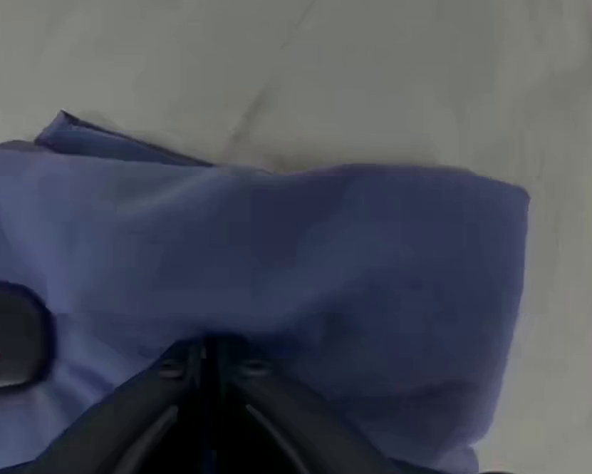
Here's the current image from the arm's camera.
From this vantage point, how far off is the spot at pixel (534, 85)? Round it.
14 centimetres
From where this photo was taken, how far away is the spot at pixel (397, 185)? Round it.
13 centimetres
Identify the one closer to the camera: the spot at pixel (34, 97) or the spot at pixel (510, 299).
the spot at pixel (510, 299)
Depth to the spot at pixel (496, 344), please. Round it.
12 centimetres
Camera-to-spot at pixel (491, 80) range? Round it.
15 centimetres
